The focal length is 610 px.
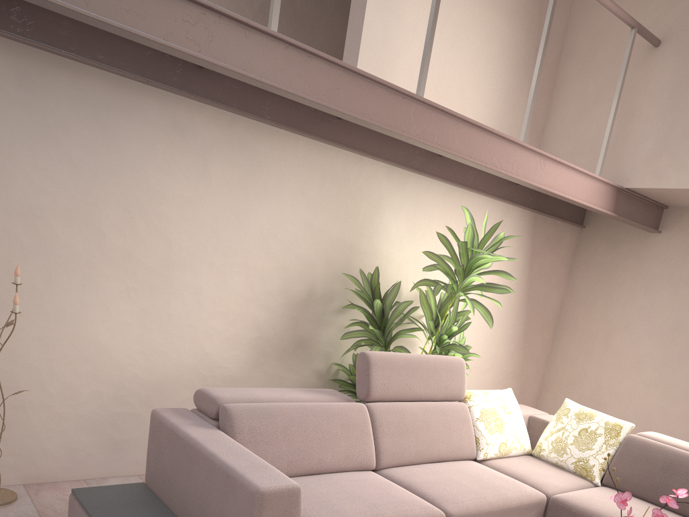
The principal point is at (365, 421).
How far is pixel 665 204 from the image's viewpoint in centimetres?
477

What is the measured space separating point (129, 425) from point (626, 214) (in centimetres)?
381

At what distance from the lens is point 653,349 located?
4.97 metres

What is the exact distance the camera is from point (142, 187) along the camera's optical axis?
3.07m

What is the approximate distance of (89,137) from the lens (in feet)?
9.40

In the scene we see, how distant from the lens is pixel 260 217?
352cm

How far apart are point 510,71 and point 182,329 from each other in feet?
10.3

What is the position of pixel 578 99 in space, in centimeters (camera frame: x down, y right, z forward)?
(-247, 164, 468)

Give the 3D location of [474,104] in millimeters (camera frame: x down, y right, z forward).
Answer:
(-2277, 788, 4386)

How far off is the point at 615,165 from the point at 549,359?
180 centimetres

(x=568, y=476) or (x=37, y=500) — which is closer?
(x=37, y=500)

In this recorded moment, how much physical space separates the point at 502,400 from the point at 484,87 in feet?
7.71

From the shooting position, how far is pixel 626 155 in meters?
4.41

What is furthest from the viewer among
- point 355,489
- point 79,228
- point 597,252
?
point 597,252

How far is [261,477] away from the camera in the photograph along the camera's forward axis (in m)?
2.15

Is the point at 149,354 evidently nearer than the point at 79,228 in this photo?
No

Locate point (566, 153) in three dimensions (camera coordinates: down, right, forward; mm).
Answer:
(-2100, 1574, 4775)

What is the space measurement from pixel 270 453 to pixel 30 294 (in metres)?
1.41

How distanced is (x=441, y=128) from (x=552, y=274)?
2493 millimetres

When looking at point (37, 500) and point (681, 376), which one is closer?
point (37, 500)

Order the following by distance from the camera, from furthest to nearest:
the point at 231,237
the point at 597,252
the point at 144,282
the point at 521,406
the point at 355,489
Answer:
1. the point at 597,252
2. the point at 521,406
3. the point at 231,237
4. the point at 144,282
5. the point at 355,489

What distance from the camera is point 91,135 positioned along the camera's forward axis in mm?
2870

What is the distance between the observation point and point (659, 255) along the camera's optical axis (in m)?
4.91
